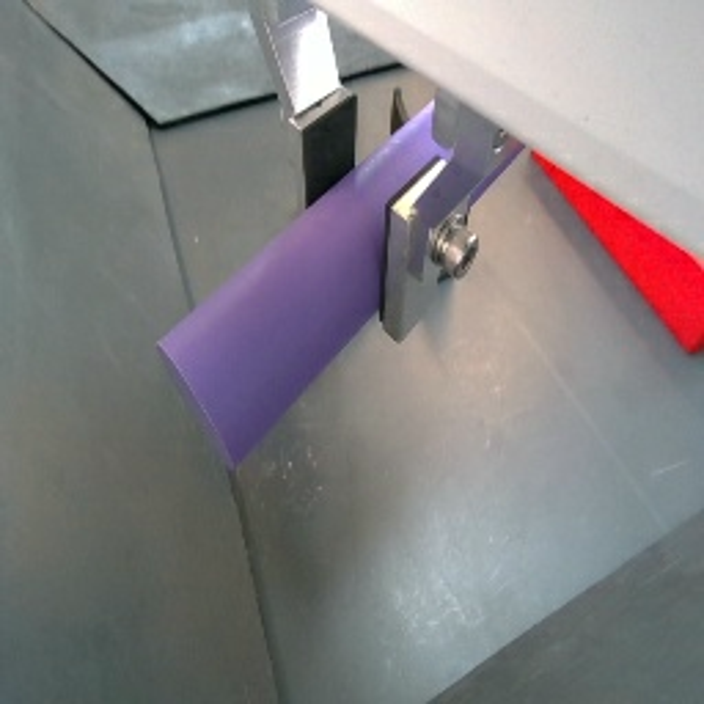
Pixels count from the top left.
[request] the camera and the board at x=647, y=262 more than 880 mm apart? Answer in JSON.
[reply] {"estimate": false}
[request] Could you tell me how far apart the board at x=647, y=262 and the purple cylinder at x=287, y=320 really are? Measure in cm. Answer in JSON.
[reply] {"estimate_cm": 37.7}
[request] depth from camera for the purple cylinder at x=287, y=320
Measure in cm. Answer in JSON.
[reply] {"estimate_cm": 10.8}
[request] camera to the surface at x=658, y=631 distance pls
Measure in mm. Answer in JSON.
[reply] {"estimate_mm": 209}
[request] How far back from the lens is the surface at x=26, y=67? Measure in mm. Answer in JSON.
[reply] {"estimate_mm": 381}
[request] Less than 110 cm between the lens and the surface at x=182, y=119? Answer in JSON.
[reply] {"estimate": true}
